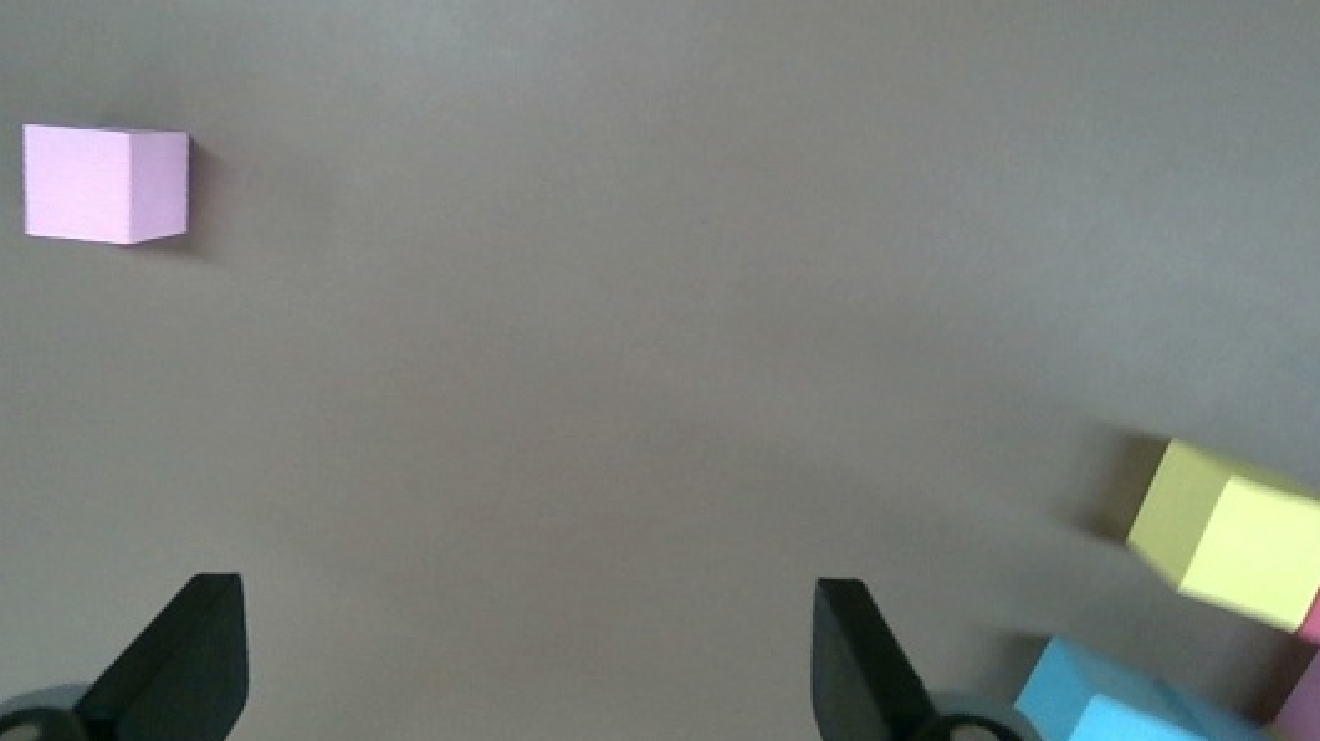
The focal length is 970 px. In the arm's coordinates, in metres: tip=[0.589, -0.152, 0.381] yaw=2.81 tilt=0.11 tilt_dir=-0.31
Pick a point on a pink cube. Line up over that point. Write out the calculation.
Pink cube: at (98, 185)
Where the gripper would land: (644, 315)
Error right in the picture ≈ -0.288 m
Error up in the picture ≈ 0.080 m
Picture right, in the arm's axes = (cos(yaw), sin(yaw)) = (cos(2.81), sin(2.81)) = (-0.946, 0.326)
Picture up, in the arm's axes = (-sin(yaw), cos(yaw)) = (-0.326, -0.946)
Move = error right · picture right + error up · picture up = -0.288 · (-0.946, 0.326) + 0.080 · (-0.326, -0.946) = (0.246, -0.170) m
Target = tip + move = (0.589, -0.152) + (0.246, -0.170) = (0.835, -0.322) m
Distance to move = √(0.246² + (-0.170)²) = 0.299 m
Lined up already (within 0.02 m)? 0.299 ≥ 0.02, so no
